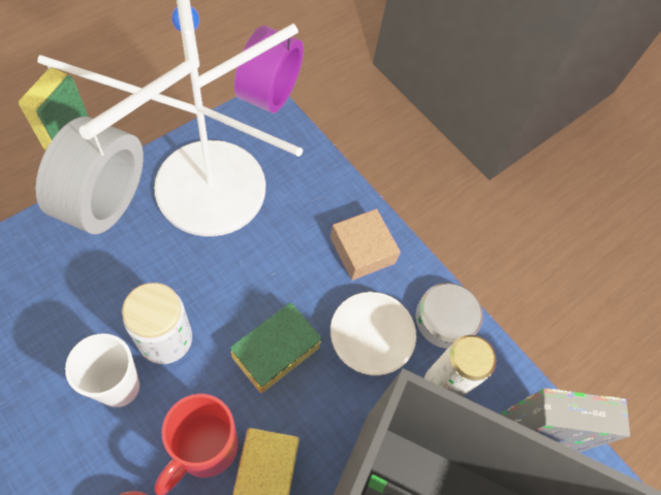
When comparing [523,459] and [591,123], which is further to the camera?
[591,123]

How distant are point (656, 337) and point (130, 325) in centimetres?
157.0

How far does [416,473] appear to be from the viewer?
2.477 feet

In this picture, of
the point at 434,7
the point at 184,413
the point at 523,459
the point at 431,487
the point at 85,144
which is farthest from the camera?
the point at 434,7

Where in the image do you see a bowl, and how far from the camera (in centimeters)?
(373, 333), 82.8 centimeters

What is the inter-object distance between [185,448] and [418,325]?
1.100 ft

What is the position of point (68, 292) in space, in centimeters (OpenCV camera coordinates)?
(-34.6, 5.9, 81.7)

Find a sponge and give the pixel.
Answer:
[52,104]

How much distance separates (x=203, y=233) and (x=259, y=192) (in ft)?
0.33

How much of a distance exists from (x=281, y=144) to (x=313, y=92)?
1.43 metres

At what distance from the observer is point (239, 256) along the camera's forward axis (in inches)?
33.99

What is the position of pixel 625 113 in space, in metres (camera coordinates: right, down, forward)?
(1.004, -0.455, 2.107)

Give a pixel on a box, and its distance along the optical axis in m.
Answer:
(572, 418), 0.623 m

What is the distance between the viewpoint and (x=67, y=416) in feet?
2.46

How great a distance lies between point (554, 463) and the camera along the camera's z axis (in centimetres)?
59.9

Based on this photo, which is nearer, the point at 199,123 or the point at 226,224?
the point at 199,123

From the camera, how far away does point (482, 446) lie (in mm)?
654

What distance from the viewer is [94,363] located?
0.73m

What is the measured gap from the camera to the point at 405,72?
1.97 meters

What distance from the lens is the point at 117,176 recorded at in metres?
0.66
